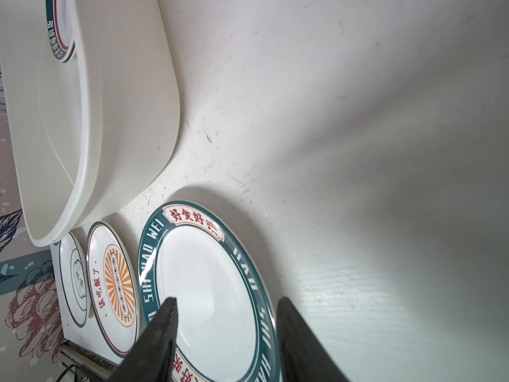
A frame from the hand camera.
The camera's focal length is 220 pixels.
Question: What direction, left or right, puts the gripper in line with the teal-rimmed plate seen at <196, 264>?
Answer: left

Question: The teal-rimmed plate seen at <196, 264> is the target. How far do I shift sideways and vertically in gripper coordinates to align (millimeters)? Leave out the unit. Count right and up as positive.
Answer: (-27, -71)

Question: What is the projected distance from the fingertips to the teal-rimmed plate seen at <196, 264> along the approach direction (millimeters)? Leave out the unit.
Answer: 91

